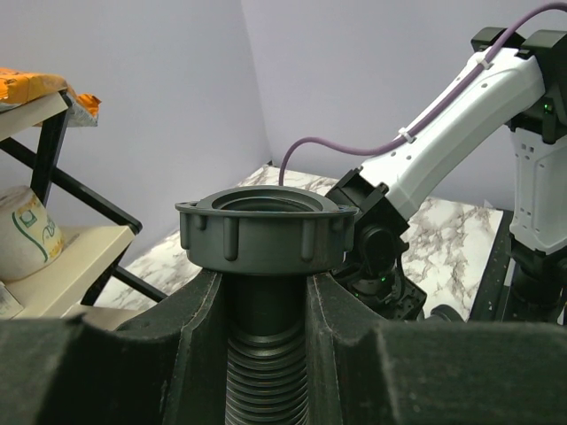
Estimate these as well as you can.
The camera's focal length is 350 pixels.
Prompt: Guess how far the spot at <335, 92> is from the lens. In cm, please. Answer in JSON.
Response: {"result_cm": 92.6}

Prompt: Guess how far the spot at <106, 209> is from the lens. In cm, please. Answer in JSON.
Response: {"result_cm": 53.8}

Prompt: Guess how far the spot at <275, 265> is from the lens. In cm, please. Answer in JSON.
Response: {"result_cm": 11.0}

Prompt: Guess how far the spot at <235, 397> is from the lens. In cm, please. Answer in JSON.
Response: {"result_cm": 13.0}

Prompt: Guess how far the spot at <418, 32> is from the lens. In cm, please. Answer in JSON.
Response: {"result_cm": 73.5}

